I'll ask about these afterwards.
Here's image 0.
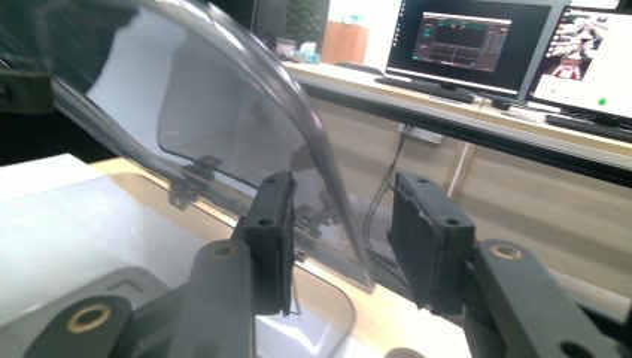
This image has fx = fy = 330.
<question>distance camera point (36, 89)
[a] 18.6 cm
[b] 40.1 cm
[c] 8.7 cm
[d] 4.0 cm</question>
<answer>a</answer>
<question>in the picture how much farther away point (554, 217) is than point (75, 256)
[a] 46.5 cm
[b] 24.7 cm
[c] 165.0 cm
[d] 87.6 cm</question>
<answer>d</answer>
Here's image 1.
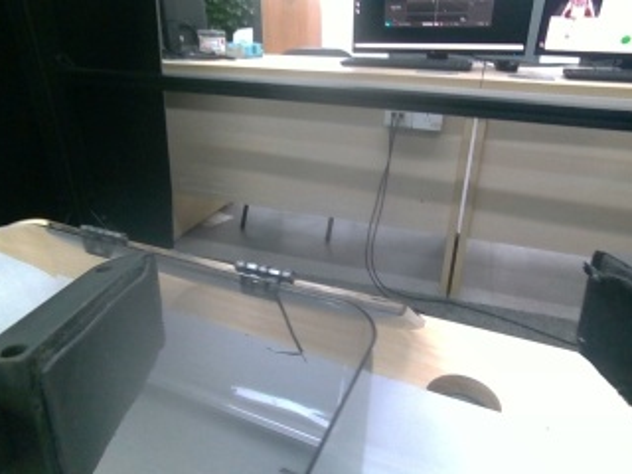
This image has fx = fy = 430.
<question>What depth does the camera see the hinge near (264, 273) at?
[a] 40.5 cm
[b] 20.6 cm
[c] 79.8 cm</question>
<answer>b</answer>
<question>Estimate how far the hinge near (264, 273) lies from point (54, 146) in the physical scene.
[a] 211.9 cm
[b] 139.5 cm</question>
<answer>b</answer>
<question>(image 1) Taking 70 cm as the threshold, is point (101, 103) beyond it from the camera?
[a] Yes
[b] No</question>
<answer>a</answer>
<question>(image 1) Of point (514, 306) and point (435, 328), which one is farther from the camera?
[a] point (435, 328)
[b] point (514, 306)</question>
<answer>b</answer>
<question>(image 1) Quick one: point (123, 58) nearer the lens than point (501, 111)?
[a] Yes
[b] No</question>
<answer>b</answer>
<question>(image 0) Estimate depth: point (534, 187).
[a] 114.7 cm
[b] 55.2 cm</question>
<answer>a</answer>
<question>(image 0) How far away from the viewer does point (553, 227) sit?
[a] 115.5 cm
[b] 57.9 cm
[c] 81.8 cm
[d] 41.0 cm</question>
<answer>a</answer>
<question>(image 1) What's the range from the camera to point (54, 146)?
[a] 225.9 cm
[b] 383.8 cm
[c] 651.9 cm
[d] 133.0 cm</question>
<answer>d</answer>
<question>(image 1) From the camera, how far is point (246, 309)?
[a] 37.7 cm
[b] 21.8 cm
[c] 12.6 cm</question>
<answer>b</answer>
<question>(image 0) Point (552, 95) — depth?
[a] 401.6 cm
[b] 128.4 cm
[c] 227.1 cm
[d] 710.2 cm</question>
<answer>b</answer>
